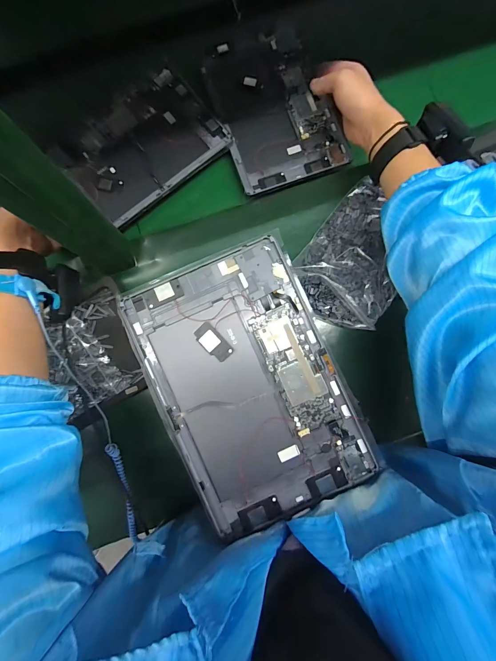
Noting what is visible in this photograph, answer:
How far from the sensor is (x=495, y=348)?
0.758ft

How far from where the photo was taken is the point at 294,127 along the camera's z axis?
44.3cm

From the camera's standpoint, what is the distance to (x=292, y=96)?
0.45m

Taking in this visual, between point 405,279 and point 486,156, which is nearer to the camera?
point 405,279

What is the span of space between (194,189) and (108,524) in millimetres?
490

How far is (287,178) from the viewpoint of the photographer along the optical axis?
0.43m

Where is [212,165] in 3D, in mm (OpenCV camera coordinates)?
(-52, -244, 437)

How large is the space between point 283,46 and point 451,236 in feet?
1.37

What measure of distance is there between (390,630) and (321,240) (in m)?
0.39

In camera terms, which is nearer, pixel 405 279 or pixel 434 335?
pixel 434 335

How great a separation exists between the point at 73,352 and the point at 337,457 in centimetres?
34.7

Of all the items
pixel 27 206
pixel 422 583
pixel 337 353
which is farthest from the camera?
pixel 337 353

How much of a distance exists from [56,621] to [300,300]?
0.29 metres

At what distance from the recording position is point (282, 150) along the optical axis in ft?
1.45

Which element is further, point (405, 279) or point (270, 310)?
point (405, 279)

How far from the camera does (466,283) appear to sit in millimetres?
257

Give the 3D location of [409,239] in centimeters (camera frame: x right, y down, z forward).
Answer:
(16.8, -9.5, 30.5)

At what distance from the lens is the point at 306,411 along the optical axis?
28.7 centimetres

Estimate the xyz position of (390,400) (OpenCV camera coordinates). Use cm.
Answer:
(21.4, 10.4, 44.2)

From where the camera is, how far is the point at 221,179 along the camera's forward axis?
1.456 feet

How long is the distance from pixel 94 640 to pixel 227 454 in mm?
148

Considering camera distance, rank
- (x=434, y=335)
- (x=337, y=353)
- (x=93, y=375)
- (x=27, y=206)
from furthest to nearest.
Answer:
1. (x=337, y=353)
2. (x=93, y=375)
3. (x=434, y=335)
4. (x=27, y=206)

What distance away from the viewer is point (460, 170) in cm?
28.8
